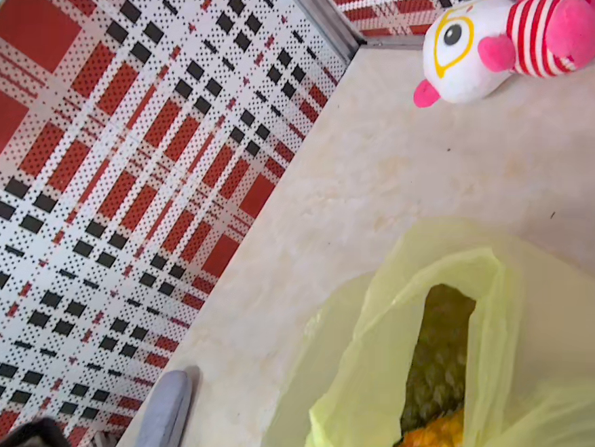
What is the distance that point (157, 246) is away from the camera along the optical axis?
0.747m

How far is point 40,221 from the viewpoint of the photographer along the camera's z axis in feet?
2.162

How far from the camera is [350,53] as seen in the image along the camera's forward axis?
0.808m

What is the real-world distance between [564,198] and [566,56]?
0.121 m

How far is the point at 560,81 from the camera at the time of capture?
0.463 m

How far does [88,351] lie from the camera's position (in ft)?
2.402

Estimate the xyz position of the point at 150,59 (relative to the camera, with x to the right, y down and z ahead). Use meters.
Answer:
(-0.197, -0.206, 0.682)

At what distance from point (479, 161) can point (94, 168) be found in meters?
0.512

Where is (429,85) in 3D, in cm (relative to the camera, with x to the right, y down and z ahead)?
(15.3, -14.3, 52.0)

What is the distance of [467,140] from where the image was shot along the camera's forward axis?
512 mm

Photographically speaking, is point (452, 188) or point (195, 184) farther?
point (195, 184)

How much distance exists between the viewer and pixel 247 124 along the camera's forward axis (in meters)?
0.778

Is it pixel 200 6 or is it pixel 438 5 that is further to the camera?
pixel 200 6

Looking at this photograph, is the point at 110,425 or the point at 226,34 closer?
the point at 226,34

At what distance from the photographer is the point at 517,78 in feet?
1.652

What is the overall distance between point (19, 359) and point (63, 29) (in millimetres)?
420

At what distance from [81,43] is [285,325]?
42.0cm
